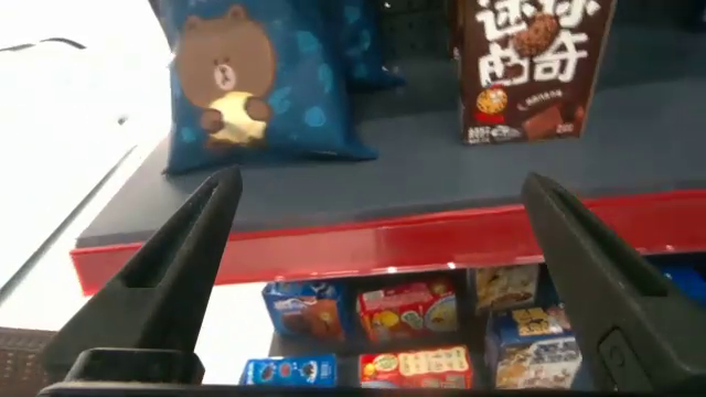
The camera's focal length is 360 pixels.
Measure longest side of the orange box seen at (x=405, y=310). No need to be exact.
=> Around 16 cm long.
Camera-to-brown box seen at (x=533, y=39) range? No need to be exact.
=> The brown box seen at (x=533, y=39) sits about 25 cm away.
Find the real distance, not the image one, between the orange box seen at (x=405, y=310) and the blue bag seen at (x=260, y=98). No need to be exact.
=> approx 44 cm
